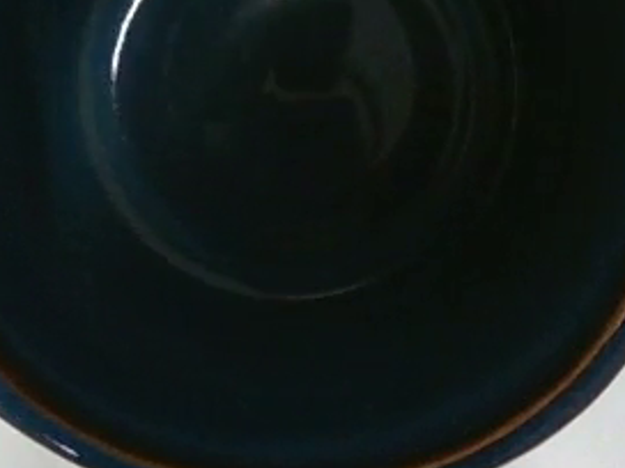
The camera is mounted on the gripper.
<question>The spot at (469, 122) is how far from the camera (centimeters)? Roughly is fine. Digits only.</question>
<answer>13</answer>
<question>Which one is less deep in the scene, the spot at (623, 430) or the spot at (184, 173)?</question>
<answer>spot at (184, 173)</answer>
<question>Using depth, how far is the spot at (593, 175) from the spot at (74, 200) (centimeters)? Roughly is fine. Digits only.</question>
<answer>6</answer>
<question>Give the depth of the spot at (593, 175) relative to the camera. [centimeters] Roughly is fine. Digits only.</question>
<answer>11</answer>
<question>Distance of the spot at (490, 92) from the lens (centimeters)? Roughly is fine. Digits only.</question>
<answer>13</answer>
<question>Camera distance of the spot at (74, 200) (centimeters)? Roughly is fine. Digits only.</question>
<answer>12</answer>
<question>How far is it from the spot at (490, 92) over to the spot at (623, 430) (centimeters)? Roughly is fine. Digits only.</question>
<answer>18</answer>
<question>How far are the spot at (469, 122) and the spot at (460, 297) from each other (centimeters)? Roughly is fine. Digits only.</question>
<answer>2</answer>
